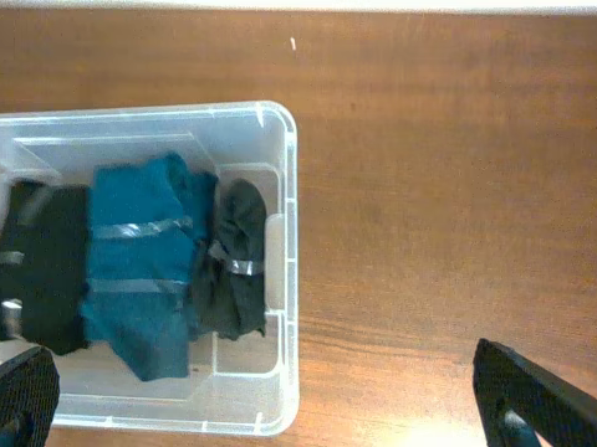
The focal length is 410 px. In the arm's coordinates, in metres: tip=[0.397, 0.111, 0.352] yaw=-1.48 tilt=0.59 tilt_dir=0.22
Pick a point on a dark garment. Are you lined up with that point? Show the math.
Dark garment: pixel (35, 275)
Where the gripper would land: (276, 307)
Offset right in the image ~ -0.258 m
Offset up in the image ~ 0.029 m
Image right, in the arm's axes = (cos(yaw), sin(yaw)) = (cos(-1.48), sin(-1.48)) = (0.091, -0.996)
Image up, in the arm's axes = (-sin(yaw), cos(yaw)) = (0.996, 0.091)
Move = offset right * image right + offset up * image up = -0.258 * (0.091, -0.996) + 0.029 * (0.996, 0.091) = (0.005, 0.260) m
Target = tip + move = (0.397, 0.111) + (0.005, 0.260) = (0.402, 0.371) m
Distance to move = sqrt(0.005**2 + 0.260**2) = 0.260 m
Lined up (within 0.02 m)? 0.260 >= 0.02, so no
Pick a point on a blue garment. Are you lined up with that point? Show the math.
Blue garment: pixel (137, 312)
Where the gripper would land: (276, 307)
Offset right in the image ~ -0.144 m
Offset up in the image ~ -0.009 m
Image right, in the arm's axes = (cos(yaw), sin(yaw)) = (cos(-1.48), sin(-1.48)) = (0.091, -0.996)
Image up, in the arm's axes = (-sin(yaw), cos(yaw)) = (0.996, 0.091)
Move = offset right * image right + offset up * image up = -0.144 * (0.091, -0.996) + (-0.009) * (0.996, 0.091) = (-0.022, 0.143) m
Target = tip + move = (0.397, 0.111) + (-0.022, 0.143) = (0.375, 0.254) m
Distance to move = sqrt((-0.022)**2 + 0.143**2) = 0.145 m
Lined up (within 0.02 m)? 0.145 >= 0.02, so no
